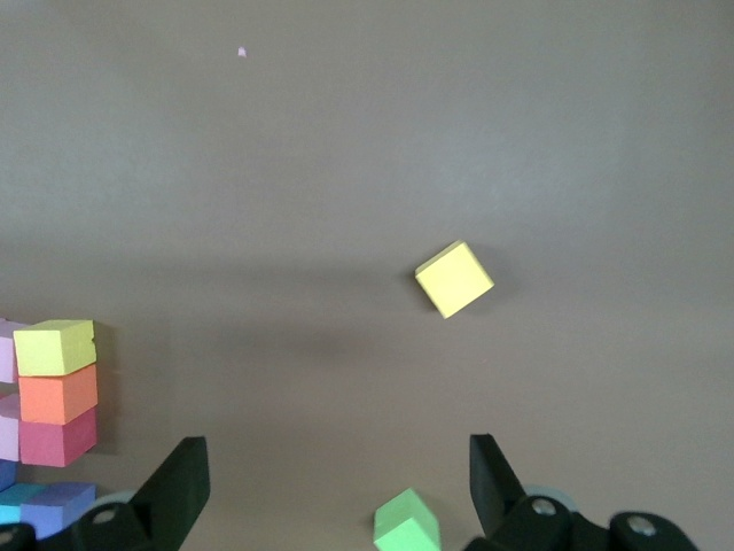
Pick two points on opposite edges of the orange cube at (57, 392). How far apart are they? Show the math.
Physical size ≈ 6.2 cm
Edge pixels: (55, 376), (63, 424)
Size in the image = √((63 − 55)² + (424 − 376)²) = 49 px
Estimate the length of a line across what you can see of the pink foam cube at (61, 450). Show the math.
Physical size ≈ 5.5 cm
Edge pixels: (56, 425), (64, 466)
Size in the image = √((64 − 56)² + (466 − 425)²) = 42 px
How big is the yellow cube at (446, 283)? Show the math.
Physical size ≈ 6.5 cm
Edge pixels: (429, 295), (477, 262)
Size in the image = √((477 − 429)² + (295 − 262)²) = 58 px
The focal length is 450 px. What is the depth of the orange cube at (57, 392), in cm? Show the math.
Depth = focal length × physical size / size in the image = 450 × 6.2 / 49 = 56.9 cm
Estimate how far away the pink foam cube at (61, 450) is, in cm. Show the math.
Depth = focal length × physical size / size in the image = 450 × 5.5 / 42 = 58.9 cm
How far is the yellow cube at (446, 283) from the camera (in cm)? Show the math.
Depth = focal length × physical size / size in the image = 450 × 6.5 / 58 = 50.4 cm
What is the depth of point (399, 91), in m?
0.528
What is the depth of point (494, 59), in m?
0.514
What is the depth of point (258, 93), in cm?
54.4
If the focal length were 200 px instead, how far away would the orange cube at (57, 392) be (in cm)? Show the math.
Depth = focal length × physical size / size in the image = 200 × 6.2 / 49 = 25.3 cm
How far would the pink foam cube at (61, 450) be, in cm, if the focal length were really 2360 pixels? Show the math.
Depth = focal length × physical size / size in the image = 2360 × 5.5 / 42 = 309.0 cm
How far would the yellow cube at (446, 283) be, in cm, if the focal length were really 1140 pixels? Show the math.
Depth = focal length × physical size / size in the image = 1140 × 6.5 / 58 = 127.8 cm
